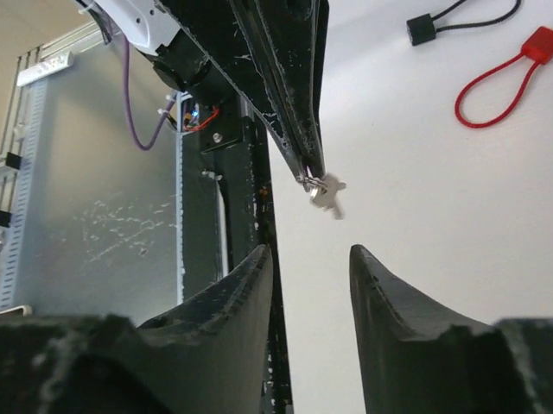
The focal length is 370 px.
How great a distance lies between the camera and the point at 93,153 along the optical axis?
2.277ft

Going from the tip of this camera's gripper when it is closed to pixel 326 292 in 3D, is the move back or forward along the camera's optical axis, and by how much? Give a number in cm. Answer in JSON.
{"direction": "forward", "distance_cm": 28.2}

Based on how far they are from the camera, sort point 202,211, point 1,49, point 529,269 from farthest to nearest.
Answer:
point 1,49 > point 202,211 > point 529,269

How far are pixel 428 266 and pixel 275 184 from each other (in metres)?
0.226

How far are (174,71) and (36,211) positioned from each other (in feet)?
1.352

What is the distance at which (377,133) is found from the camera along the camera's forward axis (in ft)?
1.526

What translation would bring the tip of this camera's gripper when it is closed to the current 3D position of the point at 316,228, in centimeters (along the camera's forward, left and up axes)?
(31.4, -3.7, -0.8)

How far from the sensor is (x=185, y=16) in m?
0.107

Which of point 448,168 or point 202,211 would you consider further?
point 202,211

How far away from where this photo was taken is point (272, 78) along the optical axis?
12.5 centimetres

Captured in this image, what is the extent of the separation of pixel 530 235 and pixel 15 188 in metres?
0.863

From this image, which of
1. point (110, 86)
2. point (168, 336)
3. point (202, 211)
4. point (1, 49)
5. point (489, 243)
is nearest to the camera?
point (168, 336)

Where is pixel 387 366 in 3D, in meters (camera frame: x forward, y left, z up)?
(0.084, -0.026, -0.037)

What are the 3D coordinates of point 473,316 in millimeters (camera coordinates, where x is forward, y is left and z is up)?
(355, -198, -111)

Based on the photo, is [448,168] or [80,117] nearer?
[448,168]

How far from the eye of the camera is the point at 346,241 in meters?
0.440

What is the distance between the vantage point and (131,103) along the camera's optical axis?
69.3cm

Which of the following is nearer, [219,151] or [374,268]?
[374,268]

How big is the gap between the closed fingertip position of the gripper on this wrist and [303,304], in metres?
0.307

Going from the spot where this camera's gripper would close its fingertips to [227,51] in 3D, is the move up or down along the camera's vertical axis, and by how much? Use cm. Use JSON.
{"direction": "up", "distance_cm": 6.6}

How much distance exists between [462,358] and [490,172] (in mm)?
411

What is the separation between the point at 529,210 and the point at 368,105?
9.12 inches

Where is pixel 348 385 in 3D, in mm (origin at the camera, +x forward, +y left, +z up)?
(389, -77, -190)

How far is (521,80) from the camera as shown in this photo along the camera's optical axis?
0.405m

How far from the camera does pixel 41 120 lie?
80.4 centimetres

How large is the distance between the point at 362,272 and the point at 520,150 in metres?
0.363

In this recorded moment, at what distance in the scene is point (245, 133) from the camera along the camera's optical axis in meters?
0.551
